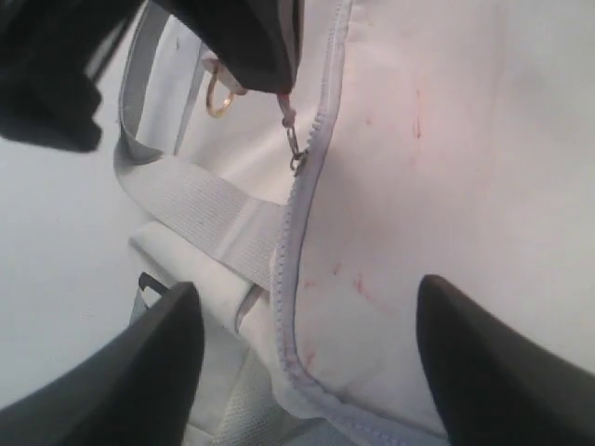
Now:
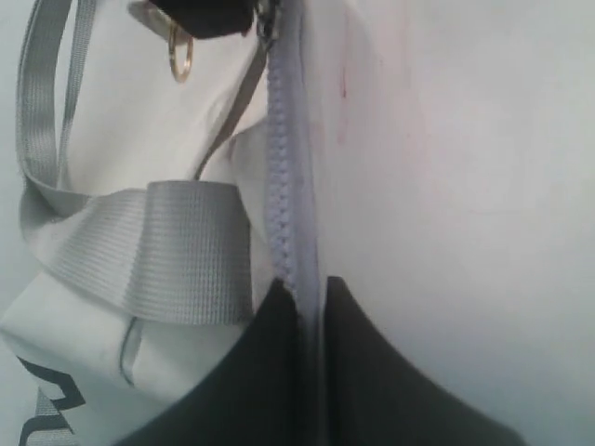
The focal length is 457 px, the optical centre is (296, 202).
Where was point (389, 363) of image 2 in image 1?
on the gripper
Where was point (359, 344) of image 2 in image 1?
on the gripper
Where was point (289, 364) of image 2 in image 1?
on the gripper
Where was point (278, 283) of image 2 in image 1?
on the gripper
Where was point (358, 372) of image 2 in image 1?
on the gripper
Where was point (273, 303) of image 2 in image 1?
on the gripper
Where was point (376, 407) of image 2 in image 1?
on the gripper
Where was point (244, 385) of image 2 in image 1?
on the gripper
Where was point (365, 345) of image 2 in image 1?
on the gripper
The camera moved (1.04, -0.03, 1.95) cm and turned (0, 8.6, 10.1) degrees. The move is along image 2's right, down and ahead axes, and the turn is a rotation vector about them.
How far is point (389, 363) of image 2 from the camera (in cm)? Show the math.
In image 1: it moves with the camera, so can't triangulate
Depth ~ 7.8 cm
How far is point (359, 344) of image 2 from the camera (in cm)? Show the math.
In image 1: it moves with the camera, so can't triangulate
Depth ~ 8.4 cm
